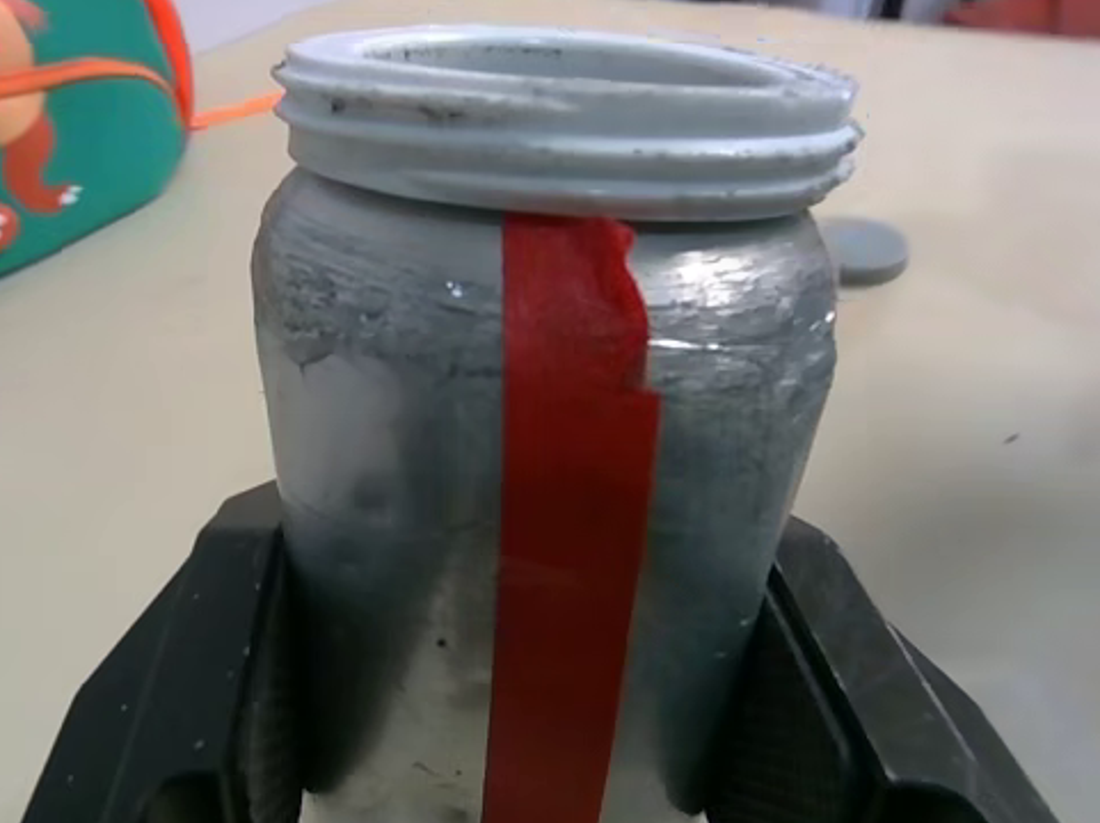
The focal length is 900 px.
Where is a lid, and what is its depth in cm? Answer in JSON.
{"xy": [543, 120], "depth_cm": 5.6}
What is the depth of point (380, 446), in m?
0.062
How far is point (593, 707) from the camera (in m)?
0.067
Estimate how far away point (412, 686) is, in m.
0.069
